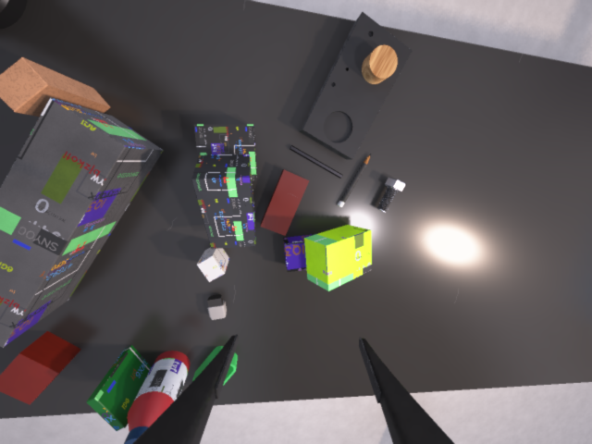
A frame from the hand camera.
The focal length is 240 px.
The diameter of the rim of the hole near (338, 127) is 3.9 centimeters.
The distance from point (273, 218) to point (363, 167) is 14.6 centimeters.
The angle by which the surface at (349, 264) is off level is 27 deg.
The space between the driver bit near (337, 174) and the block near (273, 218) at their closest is 2.4 centimeters.
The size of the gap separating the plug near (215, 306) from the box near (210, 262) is 4.6 centimeters.
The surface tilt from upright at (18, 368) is 90 deg.
